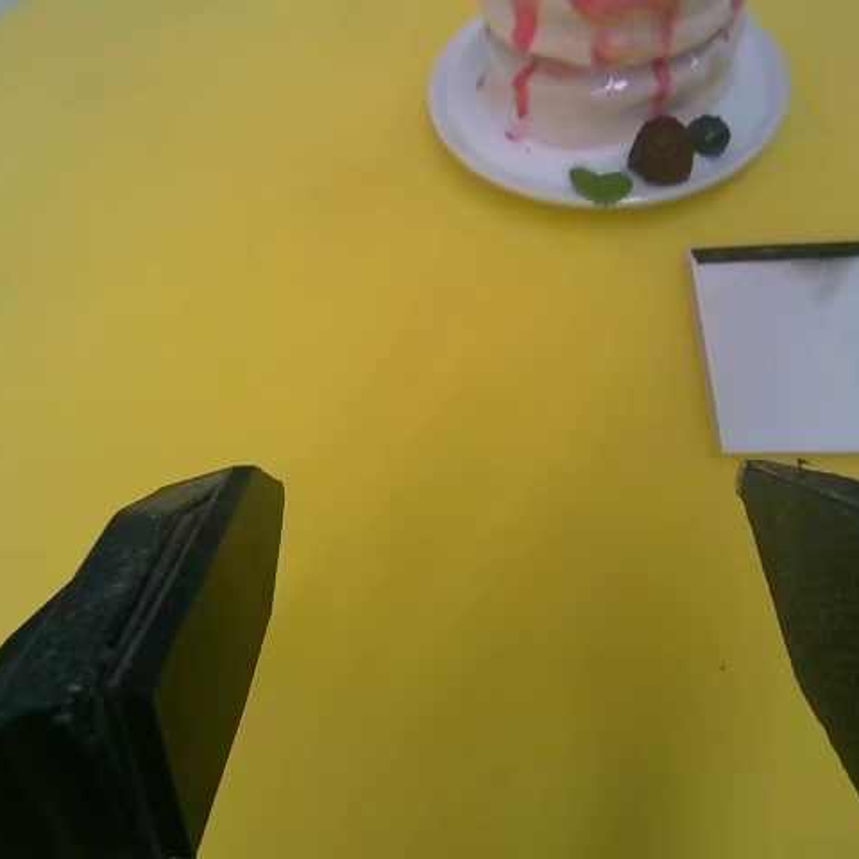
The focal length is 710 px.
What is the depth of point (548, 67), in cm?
22.5
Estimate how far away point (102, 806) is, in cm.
5.8
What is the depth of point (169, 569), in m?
0.07
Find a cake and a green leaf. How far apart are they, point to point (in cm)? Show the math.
Cake: pixel (580, 70), depth ≈ 22.0 cm
Green leaf: pixel (603, 188), depth ≈ 23.0 cm
Gap across the image ≈ 3.6 cm
Depth gap = 23.0 - 22.0 = 1.0 cm
Distance = √(gap across the image² + depth gap²) = √(3.6² + 1.0²) = 3.7 cm
